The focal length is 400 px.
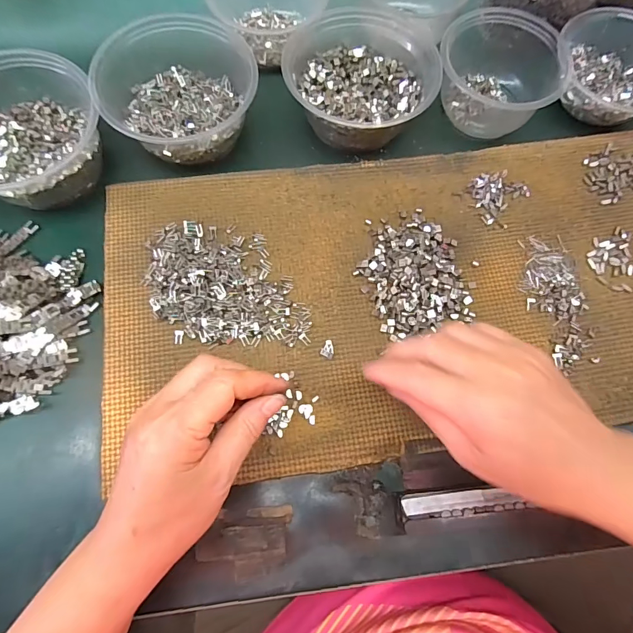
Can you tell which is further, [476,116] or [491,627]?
[476,116]

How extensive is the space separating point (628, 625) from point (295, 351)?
1.161 m

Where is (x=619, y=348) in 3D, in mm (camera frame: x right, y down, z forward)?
(250, 27, 329)

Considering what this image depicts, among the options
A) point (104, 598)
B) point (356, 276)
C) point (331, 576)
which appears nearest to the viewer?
point (104, 598)

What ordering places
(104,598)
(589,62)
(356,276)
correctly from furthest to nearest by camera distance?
(589,62) > (356,276) > (104,598)

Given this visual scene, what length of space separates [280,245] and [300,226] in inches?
1.02

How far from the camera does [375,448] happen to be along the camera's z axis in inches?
11.82

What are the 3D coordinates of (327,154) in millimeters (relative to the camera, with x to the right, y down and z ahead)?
(10, -157, 392)

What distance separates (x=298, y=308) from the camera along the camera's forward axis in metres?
0.331

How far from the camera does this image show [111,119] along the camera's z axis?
32.5 centimetres

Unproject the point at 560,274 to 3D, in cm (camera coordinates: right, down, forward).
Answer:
(21.1, -3.6, 34.5)

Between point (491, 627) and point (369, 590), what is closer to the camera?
point (491, 627)

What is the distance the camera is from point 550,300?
0.337m

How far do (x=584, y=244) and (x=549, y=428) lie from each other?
0.231m

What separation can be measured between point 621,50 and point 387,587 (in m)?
0.564

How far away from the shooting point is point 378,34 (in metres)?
0.383

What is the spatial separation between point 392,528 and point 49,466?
25.5 centimetres

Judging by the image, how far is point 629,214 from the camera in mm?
367

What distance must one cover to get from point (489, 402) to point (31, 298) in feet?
1.106

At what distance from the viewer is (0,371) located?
0.298 m

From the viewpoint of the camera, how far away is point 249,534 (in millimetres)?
284

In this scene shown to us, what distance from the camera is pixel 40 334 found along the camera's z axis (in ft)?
1.013
